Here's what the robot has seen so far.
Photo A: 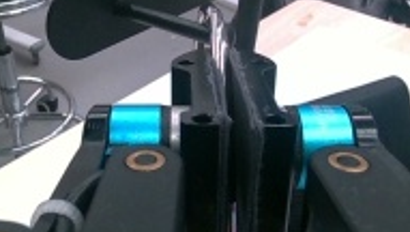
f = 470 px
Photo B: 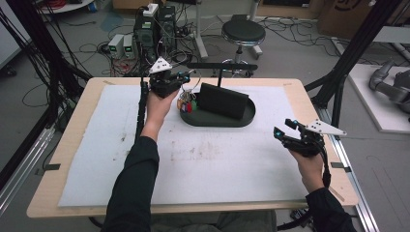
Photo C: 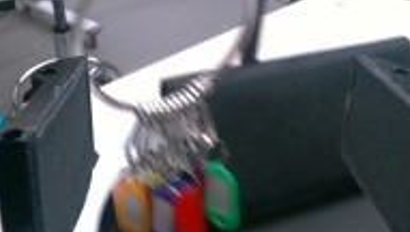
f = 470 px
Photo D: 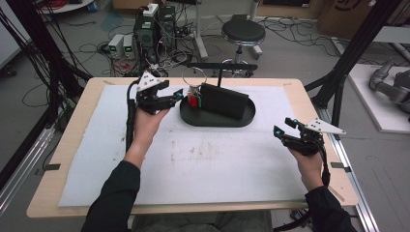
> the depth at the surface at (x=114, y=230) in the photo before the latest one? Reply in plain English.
About 0.28 m from the camera.
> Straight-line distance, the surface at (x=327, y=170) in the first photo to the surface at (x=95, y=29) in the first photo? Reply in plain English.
roughly 0.09 m
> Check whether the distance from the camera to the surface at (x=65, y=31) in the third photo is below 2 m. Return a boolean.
true
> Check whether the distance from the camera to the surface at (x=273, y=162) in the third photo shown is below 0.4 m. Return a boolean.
true
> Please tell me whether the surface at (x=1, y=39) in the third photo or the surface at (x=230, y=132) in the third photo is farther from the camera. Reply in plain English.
The surface at (x=1, y=39) in the third photo is the more distant one.
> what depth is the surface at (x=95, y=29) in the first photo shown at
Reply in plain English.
I'd estimate 0.14 m.
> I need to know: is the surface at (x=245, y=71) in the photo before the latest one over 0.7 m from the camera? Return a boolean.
false
